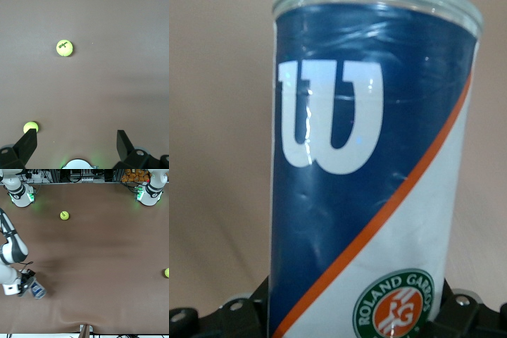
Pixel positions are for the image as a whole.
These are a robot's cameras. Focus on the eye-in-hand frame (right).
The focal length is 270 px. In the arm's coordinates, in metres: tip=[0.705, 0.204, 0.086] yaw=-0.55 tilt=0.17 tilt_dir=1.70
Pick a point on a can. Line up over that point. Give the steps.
Can: at (367, 170)
Spot straight below the gripper: (372, 238)
Error right in the image ≈ 0.017 m
Error up in the image ≈ 0.058 m
Image right, in the arm's axes = (cos(yaw), sin(yaw)) = (cos(-0.55), sin(-0.55)) = (0.853, -0.523)
Image up, in the arm's axes = (-sin(yaw), cos(yaw)) = (0.523, 0.853)
Move = error right × image right + error up × image up = 0.017 × (0.853, -0.523) + 0.058 × (0.523, 0.853) = (0.045, 0.041) m
Goal = tip + move = (0.705, 0.204) + (0.045, 0.041) = (0.750, 0.245) m
Distance to move = √(0.045² + 0.041²) = 0.061 m
Lined up before moving (within 0.02 m)? 0.061 ≥ 0.02, so no
